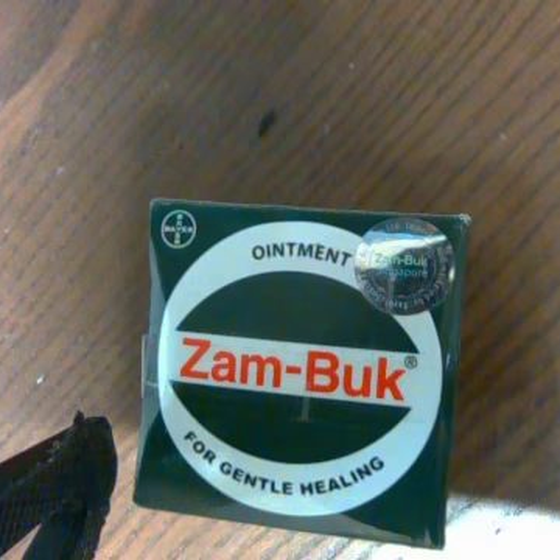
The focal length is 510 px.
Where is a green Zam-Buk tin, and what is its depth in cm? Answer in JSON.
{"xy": [301, 357], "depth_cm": 9.3}
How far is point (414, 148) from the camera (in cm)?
11.6
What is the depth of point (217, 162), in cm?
12.5
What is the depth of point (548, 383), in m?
0.112
